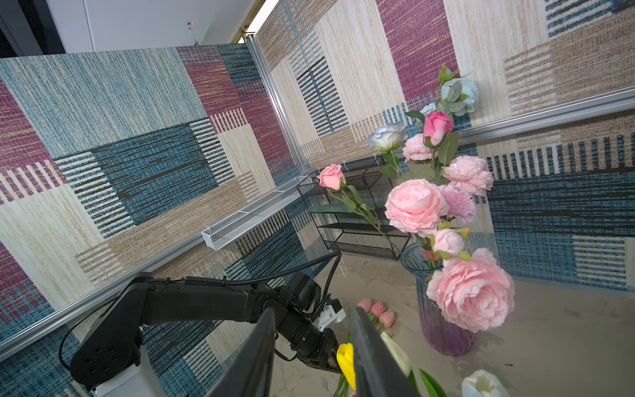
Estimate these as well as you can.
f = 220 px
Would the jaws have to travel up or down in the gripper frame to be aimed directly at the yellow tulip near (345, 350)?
down
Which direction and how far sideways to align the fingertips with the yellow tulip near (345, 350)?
3.3 cm to the right
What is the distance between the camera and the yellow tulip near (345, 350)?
approximately 24.7 cm
